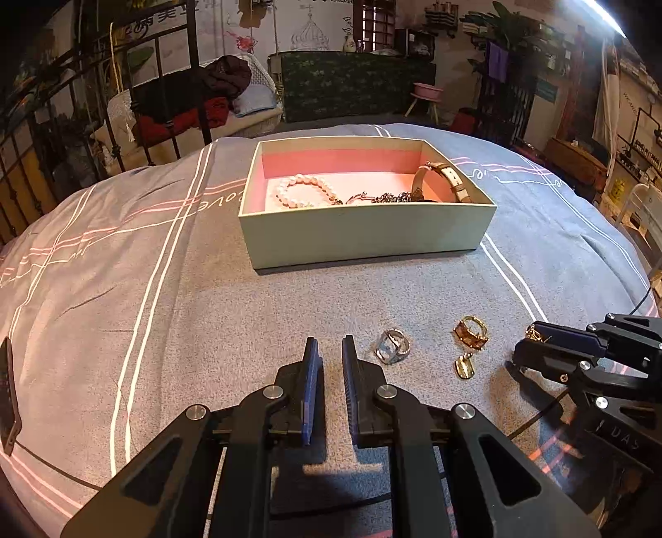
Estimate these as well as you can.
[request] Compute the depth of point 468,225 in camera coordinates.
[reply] The depth of point 468,225 is 7.2 in.
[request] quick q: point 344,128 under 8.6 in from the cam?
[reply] Nope
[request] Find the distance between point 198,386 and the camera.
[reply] Relative to the camera, point 198,386 sits at a depth of 4.9 in.
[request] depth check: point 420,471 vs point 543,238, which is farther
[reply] Of the pair point 420,471 and point 543,238, the one farther out is point 543,238.
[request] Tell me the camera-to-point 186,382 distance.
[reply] The range from the camera to point 186,382 is 5.0 in.
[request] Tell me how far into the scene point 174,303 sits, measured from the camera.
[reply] Relative to the camera, point 174,303 sits at a depth of 6.9 in.
